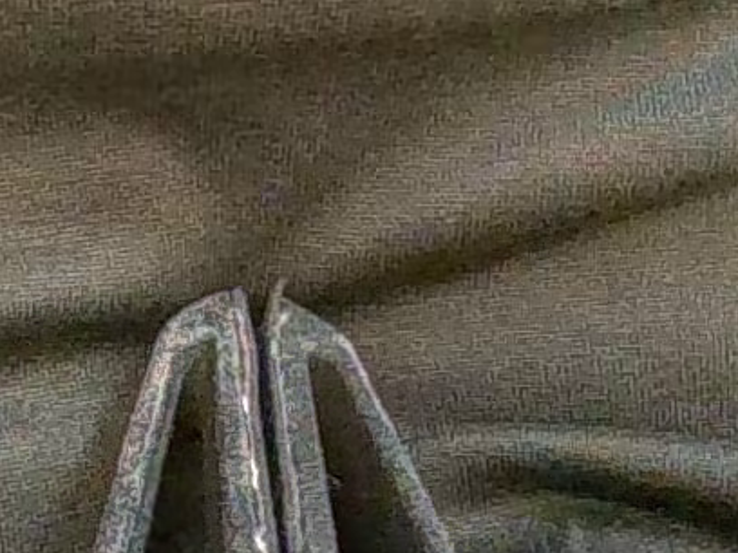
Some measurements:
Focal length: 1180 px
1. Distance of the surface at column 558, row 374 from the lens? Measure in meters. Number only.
0.145
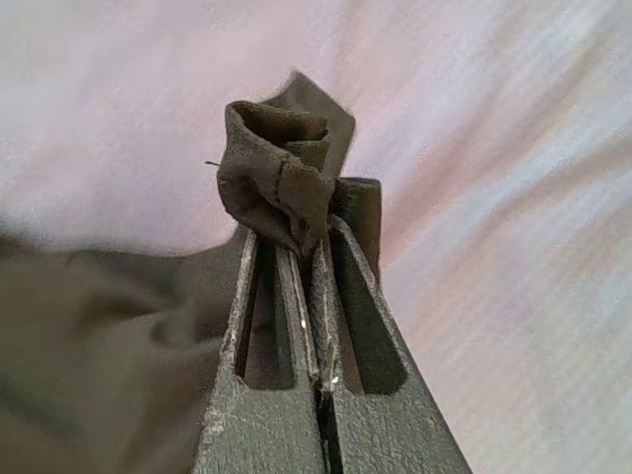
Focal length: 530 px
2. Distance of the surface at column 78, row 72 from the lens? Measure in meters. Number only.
0.318
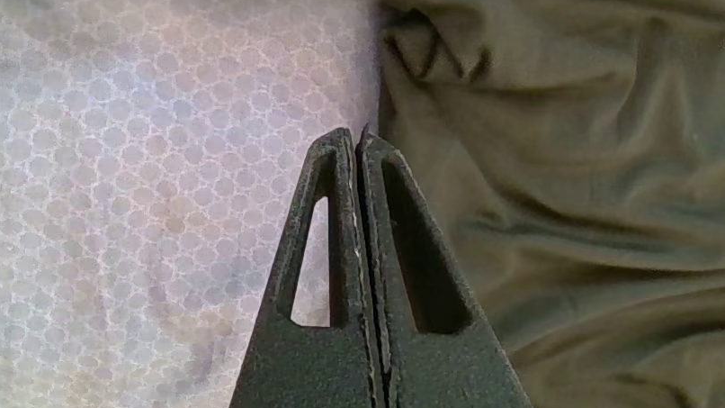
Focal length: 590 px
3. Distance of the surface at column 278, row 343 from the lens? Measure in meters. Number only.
0.082
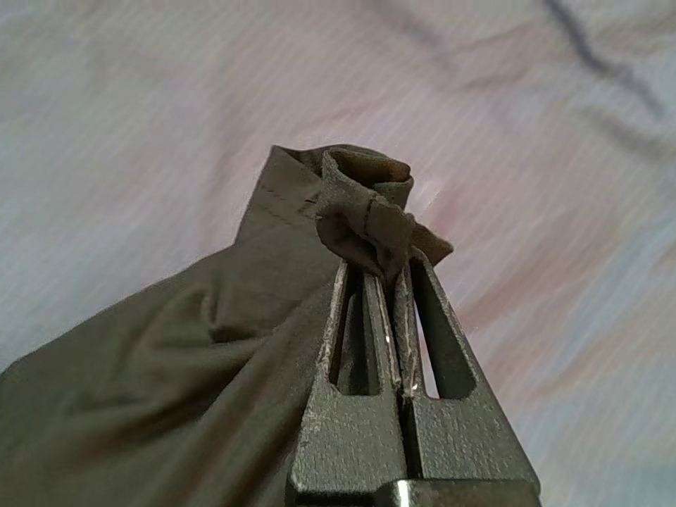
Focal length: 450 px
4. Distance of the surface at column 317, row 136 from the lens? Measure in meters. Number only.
0.300
